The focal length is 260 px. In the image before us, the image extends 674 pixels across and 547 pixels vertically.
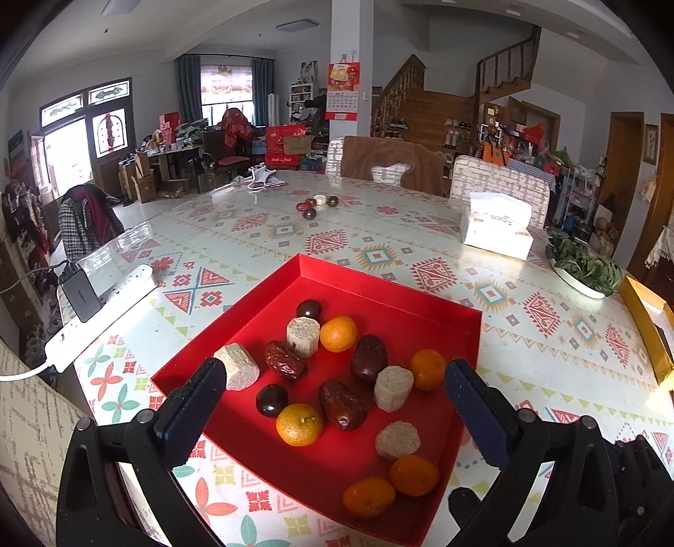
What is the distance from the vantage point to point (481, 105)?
7.072 feet

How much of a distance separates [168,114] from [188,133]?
2.459ft

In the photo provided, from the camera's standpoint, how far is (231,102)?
15.886ft

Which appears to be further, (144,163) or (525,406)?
(144,163)

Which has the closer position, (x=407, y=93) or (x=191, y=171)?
(x=191, y=171)

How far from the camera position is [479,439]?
0.230ft

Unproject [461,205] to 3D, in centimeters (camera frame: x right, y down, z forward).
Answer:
(35.3, -22.3, 64.9)

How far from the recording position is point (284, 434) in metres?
0.157

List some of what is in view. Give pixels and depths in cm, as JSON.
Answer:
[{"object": "red tray", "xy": [392, 290], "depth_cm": 28.9}, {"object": "bench", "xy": [527, 320], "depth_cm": 28.3}]

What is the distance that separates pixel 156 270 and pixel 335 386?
364 mm

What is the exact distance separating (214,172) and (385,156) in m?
2.903

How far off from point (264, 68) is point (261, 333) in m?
7.876

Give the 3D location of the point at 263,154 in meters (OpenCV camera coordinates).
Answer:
(-1.029, -1.843, 3.258)

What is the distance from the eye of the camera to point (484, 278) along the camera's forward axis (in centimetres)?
36.1

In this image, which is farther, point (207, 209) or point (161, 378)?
point (207, 209)

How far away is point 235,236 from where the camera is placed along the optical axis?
0.453m

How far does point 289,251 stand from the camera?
1.339 ft

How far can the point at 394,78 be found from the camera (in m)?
2.924
